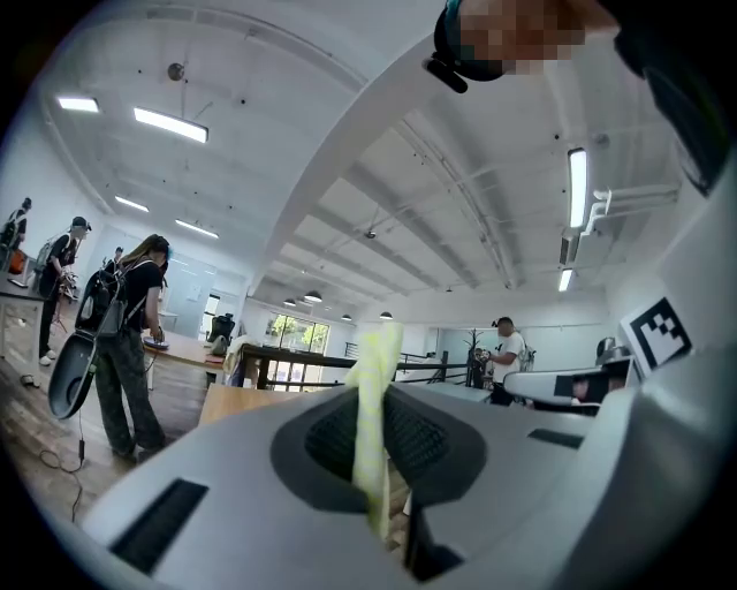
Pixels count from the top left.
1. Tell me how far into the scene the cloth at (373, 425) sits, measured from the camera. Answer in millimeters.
76 mm
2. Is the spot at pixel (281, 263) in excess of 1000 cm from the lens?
no
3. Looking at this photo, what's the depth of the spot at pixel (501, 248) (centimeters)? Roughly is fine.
294 cm
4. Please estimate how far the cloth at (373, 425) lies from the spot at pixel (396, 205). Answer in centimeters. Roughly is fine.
337 cm
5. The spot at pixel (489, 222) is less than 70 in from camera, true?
no
